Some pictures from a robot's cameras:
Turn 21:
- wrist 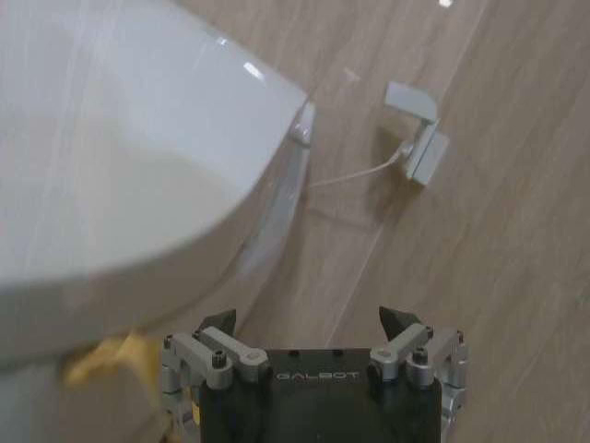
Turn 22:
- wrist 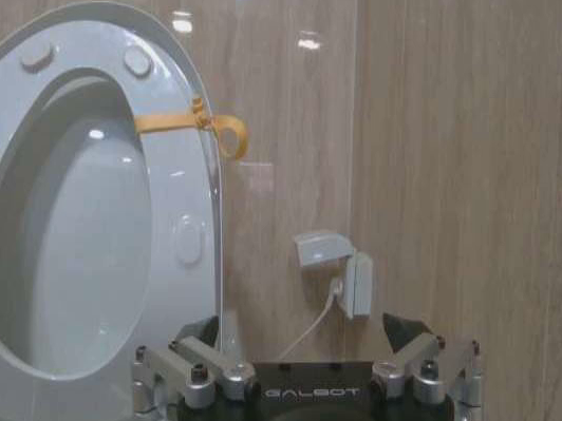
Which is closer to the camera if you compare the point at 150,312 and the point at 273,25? The nearer one is the point at 150,312.
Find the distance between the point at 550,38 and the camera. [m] Maybe 0.34 m.
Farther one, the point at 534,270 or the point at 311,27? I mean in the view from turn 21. The farther one is the point at 311,27.
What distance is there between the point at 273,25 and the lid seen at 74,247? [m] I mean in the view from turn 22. Close to 0.58 m.
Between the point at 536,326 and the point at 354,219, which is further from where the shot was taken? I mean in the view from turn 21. Probably the point at 354,219.
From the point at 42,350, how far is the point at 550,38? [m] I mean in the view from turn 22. I'd say 0.66 m.
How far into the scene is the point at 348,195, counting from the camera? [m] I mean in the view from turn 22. Close to 0.82 m.
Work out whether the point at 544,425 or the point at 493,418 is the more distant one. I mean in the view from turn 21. The point at 493,418 lies farther out.
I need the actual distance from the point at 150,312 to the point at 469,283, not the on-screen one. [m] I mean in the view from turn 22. I'd say 0.42 m.
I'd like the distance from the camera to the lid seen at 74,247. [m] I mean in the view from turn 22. The depth is 0.49 m.
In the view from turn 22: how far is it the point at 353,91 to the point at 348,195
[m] About 0.20 m apart.
